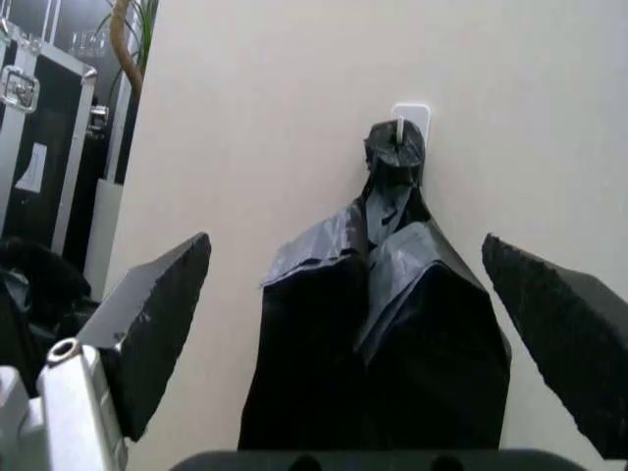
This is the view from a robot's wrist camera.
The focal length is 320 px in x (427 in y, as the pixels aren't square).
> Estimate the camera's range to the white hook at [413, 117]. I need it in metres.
0.40 m
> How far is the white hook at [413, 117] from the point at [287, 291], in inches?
9 in
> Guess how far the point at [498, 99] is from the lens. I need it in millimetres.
360 mm
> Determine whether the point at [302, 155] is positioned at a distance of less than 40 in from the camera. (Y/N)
Y
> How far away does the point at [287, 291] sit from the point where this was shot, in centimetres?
34 cm
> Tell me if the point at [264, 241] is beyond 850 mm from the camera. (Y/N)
N
